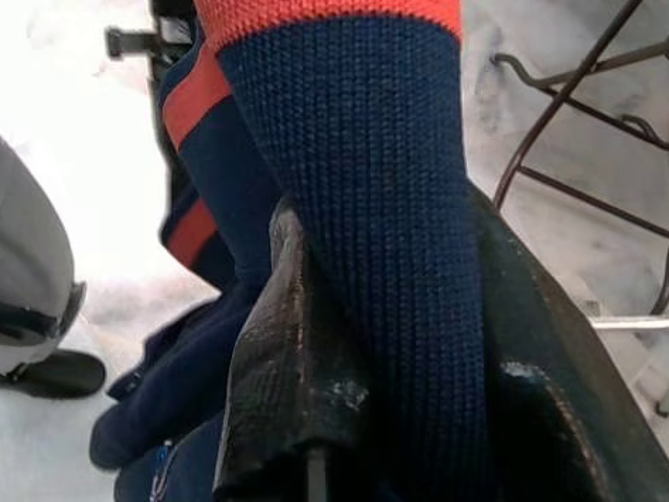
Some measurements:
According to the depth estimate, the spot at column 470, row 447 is 58 mm from the camera.
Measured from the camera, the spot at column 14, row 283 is 413 mm away.
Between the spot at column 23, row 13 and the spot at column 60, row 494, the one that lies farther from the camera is the spot at column 23, row 13.
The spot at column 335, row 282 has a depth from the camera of 60 mm.
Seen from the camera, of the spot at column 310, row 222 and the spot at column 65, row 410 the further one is the spot at column 65, row 410.
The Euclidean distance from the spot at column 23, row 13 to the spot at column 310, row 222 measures 1149 mm.
